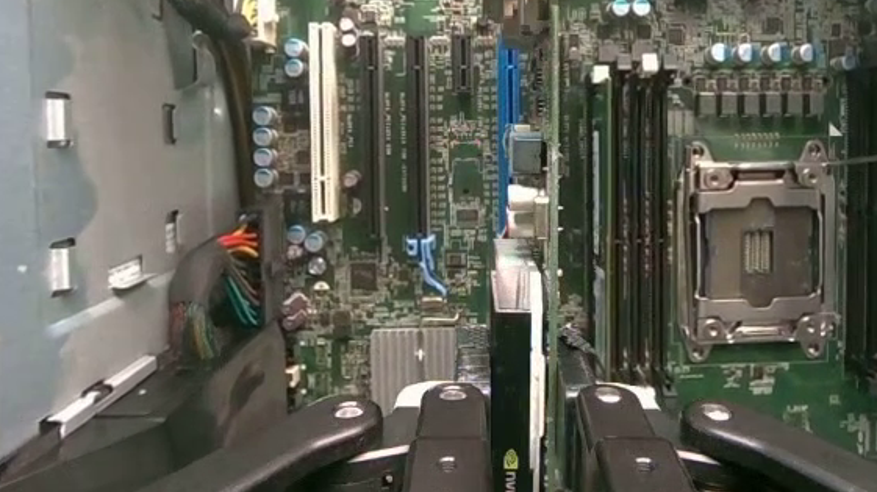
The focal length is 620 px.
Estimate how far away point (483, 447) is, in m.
0.089
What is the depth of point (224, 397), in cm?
19.7
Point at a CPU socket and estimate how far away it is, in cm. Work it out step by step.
Location: (758, 219)
Edge pixels: (755, 163), (758, 343)
Span in pixels = √((758 − 755)² + (343 − 163)²) = 180 px
True span ≈ 8.3 cm
Depth = focal length × true span ÷ span in pixels = 620 × 8.3 ÷ 180 = 28.6 cm
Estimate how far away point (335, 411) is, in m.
0.098
